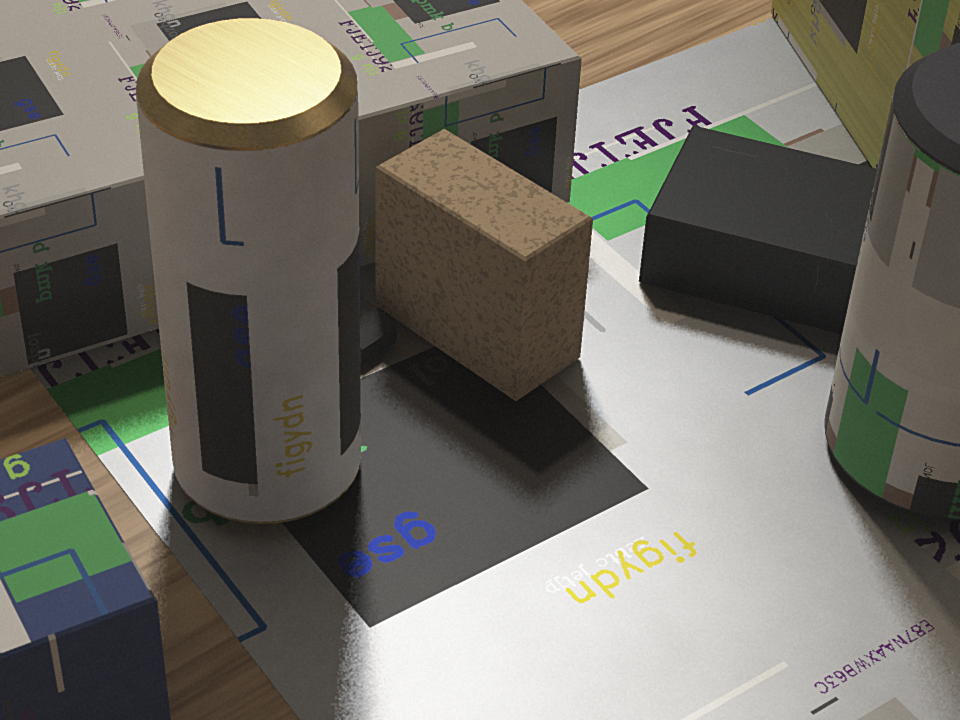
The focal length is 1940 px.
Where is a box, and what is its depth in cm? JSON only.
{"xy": [481, 262], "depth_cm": 55.6}
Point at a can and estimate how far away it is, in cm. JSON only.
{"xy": [256, 264], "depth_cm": 47.0}
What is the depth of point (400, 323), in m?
0.602
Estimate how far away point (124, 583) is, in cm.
43.2
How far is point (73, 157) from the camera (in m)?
0.562
